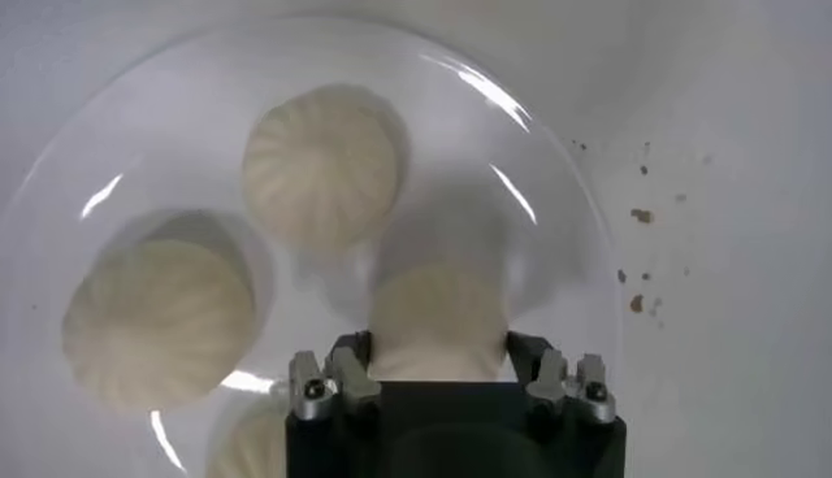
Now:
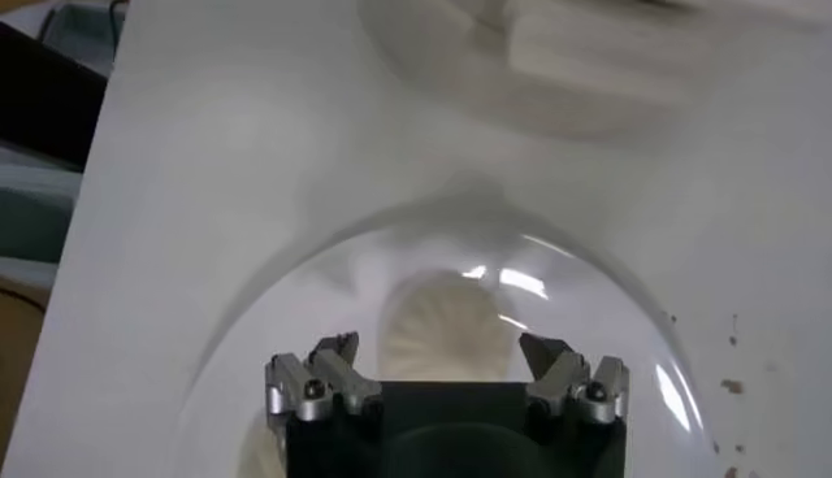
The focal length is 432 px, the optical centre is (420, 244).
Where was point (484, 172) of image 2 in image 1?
out of view
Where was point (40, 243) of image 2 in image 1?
out of view
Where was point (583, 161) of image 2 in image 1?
out of view
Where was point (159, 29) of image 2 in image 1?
out of view
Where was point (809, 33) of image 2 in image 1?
out of view
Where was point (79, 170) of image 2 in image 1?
out of view
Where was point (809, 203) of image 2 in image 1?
[725, 27]
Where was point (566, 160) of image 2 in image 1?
out of view
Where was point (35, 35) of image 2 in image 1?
out of view
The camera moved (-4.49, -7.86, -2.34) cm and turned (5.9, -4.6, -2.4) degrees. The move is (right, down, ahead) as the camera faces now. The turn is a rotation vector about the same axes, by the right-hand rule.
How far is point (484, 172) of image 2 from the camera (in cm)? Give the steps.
Match in image 1: out of view, so can't triangulate
Estimated depth ≈ 29.6 cm
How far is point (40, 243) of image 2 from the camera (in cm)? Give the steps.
Match in image 1: out of view, so can't triangulate
Estimated depth ≈ 77.8 cm
